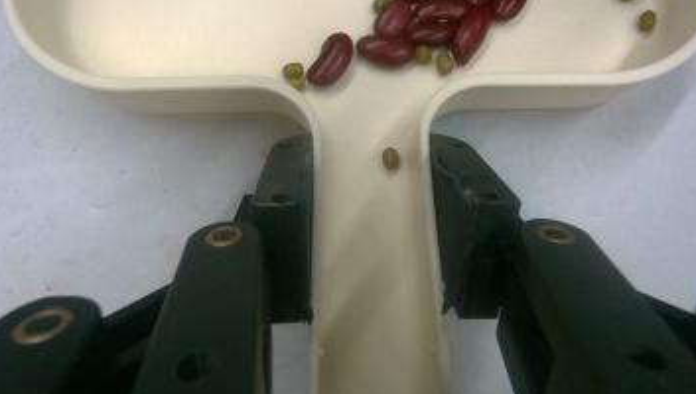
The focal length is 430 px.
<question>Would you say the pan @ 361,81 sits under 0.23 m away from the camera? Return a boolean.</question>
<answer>true</answer>
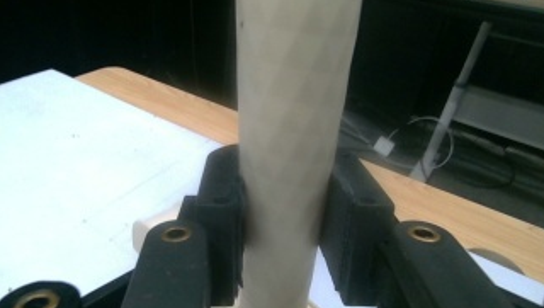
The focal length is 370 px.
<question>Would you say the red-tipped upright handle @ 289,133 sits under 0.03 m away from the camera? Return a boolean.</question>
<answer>false</answer>
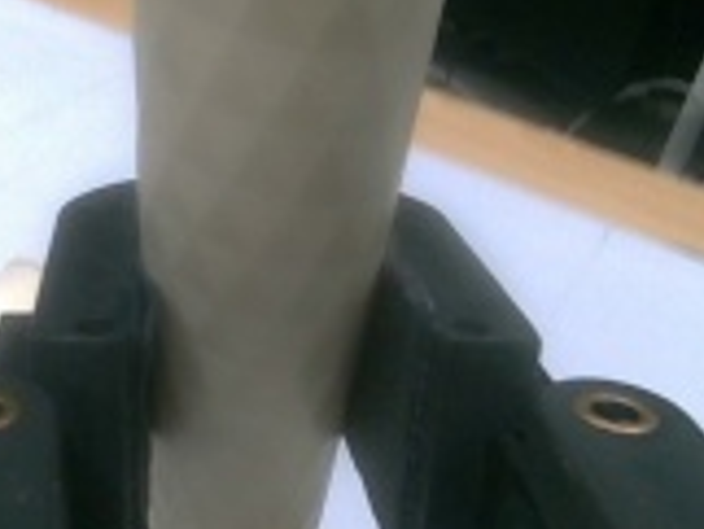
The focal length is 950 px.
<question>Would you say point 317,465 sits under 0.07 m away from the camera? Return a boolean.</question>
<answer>false</answer>
